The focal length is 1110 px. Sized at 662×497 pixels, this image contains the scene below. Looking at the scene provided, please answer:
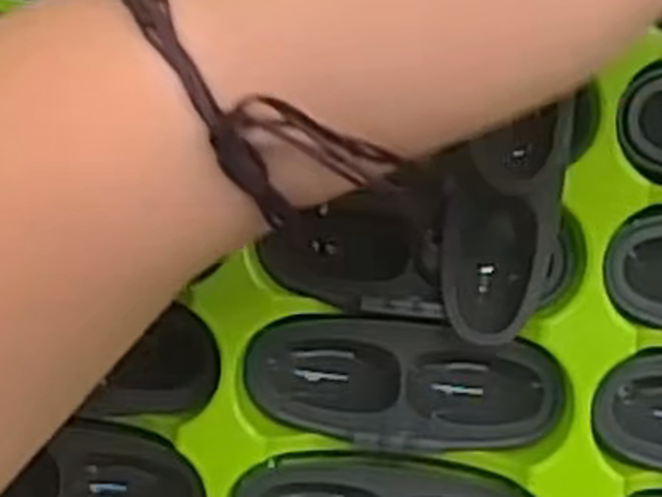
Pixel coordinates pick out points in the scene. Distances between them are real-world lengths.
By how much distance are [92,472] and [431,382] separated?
0.265ft

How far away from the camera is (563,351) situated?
0.239 metres

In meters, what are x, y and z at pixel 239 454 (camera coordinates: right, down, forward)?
(-0.020, 0.045, 0.244)

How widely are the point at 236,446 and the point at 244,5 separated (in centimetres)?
11.7

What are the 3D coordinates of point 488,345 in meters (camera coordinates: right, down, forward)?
(0.033, 0.020, 0.241)

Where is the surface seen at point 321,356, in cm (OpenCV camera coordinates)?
(-0.2, 2.4, 25.3)

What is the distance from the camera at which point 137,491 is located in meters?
0.258

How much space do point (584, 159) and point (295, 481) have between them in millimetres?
95

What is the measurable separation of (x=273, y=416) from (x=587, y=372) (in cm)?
6.9

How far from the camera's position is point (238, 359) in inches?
9.67

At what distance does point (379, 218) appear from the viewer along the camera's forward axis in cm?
24.6

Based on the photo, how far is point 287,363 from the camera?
253mm

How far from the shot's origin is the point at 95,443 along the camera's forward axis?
10.05 inches

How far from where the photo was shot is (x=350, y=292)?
250 millimetres

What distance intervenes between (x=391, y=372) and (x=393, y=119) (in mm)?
107

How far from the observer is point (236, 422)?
0.243 meters

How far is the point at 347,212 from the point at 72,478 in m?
0.088

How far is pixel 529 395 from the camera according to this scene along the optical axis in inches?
9.79
